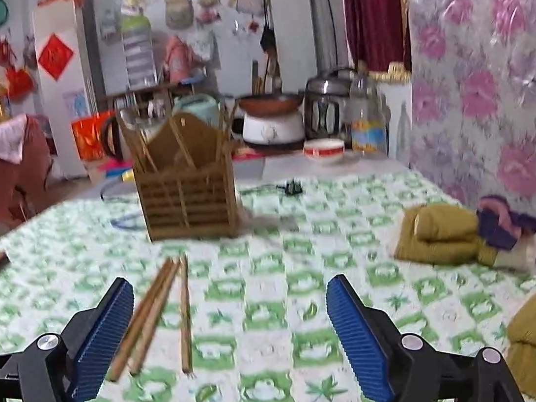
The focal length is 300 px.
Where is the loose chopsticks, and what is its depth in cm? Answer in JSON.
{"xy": [154, 314], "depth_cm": 30.6}
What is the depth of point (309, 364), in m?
0.216
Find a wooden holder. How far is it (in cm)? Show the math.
Pixel: (188, 201)
Endpoints: (176, 113), (190, 238)
Size in pixels = √((190 - 176)² + (238 - 113)²) = 126 px
Physical size ≈ 20.2 cm
Depth = focal length · physical size / size in pixels = 300 · 20.2 / 126 = 48.1 cm
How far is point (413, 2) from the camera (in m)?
0.525
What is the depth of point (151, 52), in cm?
210.8
